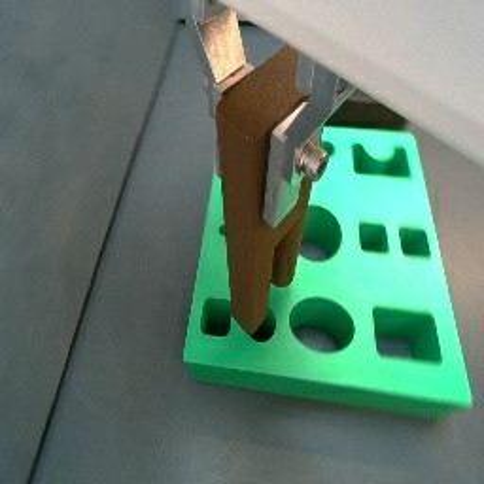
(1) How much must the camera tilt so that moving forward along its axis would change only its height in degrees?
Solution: 33 deg
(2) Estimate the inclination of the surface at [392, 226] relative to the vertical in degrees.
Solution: 89 deg
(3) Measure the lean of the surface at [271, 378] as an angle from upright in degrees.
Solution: 2 deg
